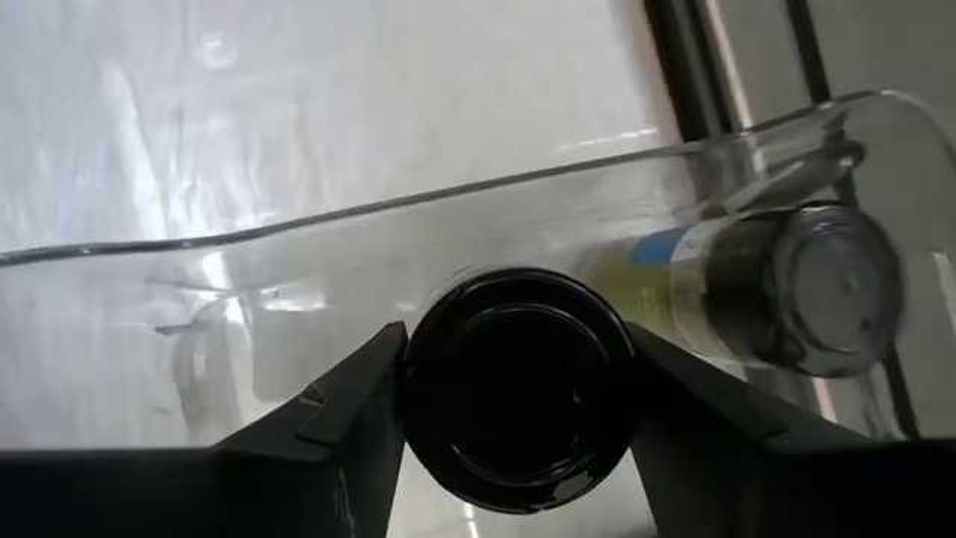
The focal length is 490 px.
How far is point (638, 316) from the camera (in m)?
0.163
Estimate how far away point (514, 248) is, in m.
0.220
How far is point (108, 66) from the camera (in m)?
0.188
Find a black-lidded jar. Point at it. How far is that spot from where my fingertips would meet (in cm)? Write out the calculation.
Where the fingertips would meet: at (523, 352), depth ≈ 10.9 cm
Black-lidded jar: at (520, 384), depth ≈ 8.9 cm
Forward = object depth - fingertip depth = 8.9 - 10.9 = -2.0 cm
Right of the fingertips ≈ -0.2 cm
Down from the fingertips ≈ 0.2 cm
Straight-line distance = sqrt(forward^2 + right^2 + down^2) = sqrt((-2.0)^2 + (-0.2)^2 + 0.2^2) = 2.0 cm
